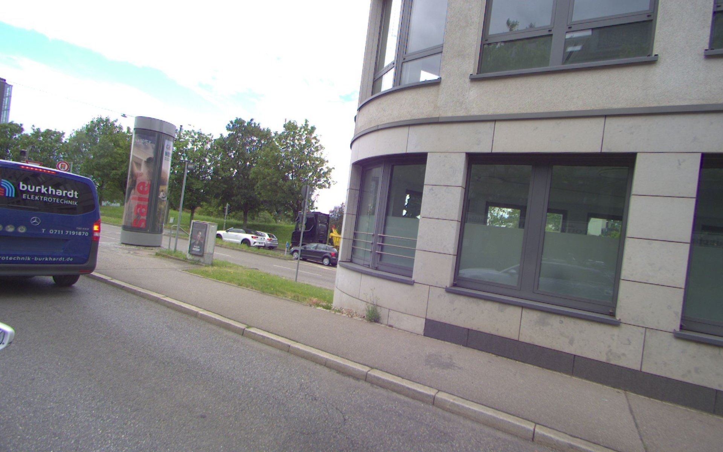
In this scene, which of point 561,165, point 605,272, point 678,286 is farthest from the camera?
point 561,165

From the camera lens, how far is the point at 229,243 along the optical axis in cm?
2699

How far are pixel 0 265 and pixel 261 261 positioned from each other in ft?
58.3

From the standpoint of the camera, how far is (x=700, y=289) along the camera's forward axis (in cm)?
434

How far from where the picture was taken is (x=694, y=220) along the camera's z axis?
421 centimetres

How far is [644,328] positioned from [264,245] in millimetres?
27919

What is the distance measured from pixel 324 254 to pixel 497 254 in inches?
853

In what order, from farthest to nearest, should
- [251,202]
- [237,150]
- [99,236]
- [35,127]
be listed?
[35,127], [251,202], [237,150], [99,236]

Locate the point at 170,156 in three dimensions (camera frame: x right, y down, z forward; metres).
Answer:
(-7.79, -3.10, 15.06)

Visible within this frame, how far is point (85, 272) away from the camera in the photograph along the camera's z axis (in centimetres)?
590

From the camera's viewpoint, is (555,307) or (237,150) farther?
(237,150)

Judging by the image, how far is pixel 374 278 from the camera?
6.39 meters

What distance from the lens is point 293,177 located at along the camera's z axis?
34430mm

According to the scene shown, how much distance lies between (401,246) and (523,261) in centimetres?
198

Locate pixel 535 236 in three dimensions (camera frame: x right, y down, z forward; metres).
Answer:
(2.43, 0.01, 5.26)

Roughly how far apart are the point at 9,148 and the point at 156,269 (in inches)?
2306

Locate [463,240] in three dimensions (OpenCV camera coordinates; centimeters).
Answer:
(156, 6, 577)

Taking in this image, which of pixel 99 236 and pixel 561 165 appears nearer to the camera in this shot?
pixel 561 165

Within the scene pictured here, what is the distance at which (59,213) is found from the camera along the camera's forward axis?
5563 mm

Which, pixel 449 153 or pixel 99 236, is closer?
pixel 449 153

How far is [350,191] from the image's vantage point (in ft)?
25.2

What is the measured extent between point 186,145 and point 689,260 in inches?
1555

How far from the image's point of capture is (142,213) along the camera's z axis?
14344 mm
